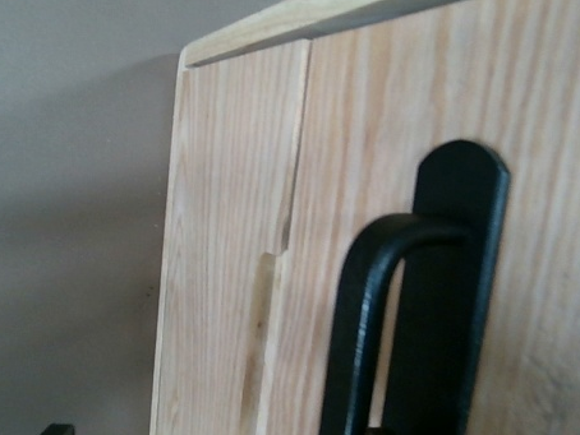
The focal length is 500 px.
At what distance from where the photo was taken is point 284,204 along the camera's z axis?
222 mm

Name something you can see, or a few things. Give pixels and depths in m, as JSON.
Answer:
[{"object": "drawer", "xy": [571, 167], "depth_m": 0.121}, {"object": "handle", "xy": [351, 371], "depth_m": 0.136}]

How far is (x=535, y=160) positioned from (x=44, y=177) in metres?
0.287

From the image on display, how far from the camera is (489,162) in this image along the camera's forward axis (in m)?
0.135

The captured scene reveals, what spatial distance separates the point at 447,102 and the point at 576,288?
0.063m

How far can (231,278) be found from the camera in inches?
10.33

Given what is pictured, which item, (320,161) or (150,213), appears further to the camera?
(150,213)

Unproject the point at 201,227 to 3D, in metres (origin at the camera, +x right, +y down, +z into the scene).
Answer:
(-0.054, 0.006, 0.300)

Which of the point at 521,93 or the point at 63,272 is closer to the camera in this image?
the point at 521,93

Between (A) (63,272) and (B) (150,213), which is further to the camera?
(B) (150,213)

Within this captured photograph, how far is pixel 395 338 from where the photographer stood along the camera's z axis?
6.31 inches

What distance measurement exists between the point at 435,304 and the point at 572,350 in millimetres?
38

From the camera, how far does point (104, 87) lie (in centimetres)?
32.3

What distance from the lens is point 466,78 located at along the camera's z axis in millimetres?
146

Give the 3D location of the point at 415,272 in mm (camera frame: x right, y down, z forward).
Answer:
(38, 17, 154)

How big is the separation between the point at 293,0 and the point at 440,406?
16.2 cm

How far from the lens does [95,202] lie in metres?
0.331

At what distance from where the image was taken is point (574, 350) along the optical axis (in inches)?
4.64
